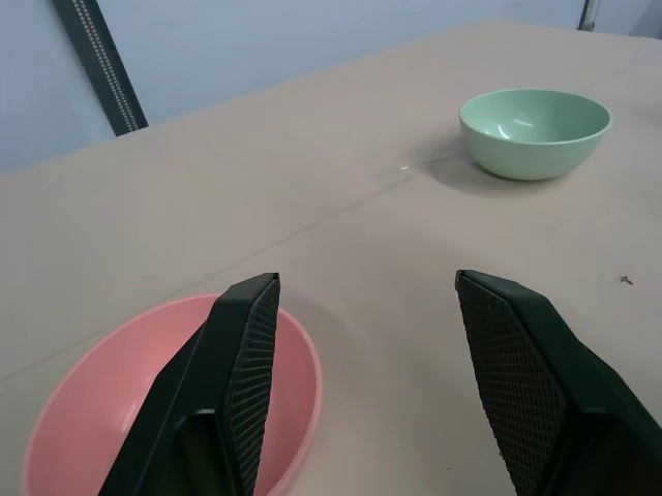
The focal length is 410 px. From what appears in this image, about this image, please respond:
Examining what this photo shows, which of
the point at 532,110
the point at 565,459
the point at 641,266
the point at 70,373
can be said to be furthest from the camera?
the point at 532,110

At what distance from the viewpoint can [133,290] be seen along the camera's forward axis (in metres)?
0.346

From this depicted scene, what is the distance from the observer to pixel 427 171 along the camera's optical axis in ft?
1.399

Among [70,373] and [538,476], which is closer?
[538,476]

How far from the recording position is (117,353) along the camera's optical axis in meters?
0.235

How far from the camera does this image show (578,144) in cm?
32.7

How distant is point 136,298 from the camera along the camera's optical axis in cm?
33.9

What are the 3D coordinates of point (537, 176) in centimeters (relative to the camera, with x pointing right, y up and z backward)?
(18.5, 6.7, -36.3)

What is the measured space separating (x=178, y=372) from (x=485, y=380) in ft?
0.202

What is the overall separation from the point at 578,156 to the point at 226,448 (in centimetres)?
37.7

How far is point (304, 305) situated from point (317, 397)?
118 mm

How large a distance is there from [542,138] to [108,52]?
74.6 cm

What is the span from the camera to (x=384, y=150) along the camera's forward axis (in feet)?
1.555

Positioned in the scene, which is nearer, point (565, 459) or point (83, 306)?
point (565, 459)

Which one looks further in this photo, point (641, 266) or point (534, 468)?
point (641, 266)

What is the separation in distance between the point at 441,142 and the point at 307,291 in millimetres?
266

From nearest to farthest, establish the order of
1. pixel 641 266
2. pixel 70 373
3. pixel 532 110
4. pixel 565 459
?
pixel 565 459
pixel 70 373
pixel 641 266
pixel 532 110

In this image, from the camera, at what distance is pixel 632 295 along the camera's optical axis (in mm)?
271

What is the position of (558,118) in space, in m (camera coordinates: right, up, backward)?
(0.226, 0.132, -0.402)

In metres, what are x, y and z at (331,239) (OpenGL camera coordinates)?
(0.001, 0.010, -0.361)

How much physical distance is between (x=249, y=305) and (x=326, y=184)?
36.8 cm

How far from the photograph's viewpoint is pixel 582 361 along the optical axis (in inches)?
2.48

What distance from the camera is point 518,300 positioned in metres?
0.076
